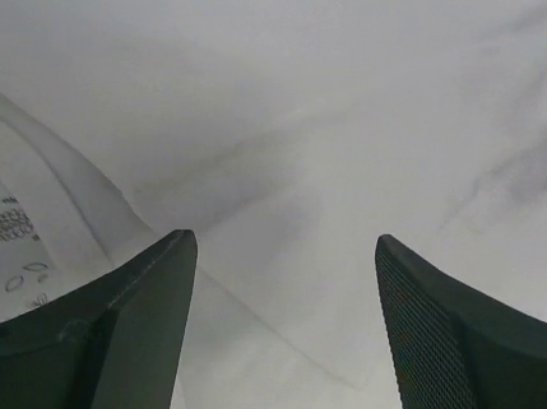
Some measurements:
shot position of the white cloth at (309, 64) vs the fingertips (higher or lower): Higher.
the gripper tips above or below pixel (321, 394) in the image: Above.
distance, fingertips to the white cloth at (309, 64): 63 mm.
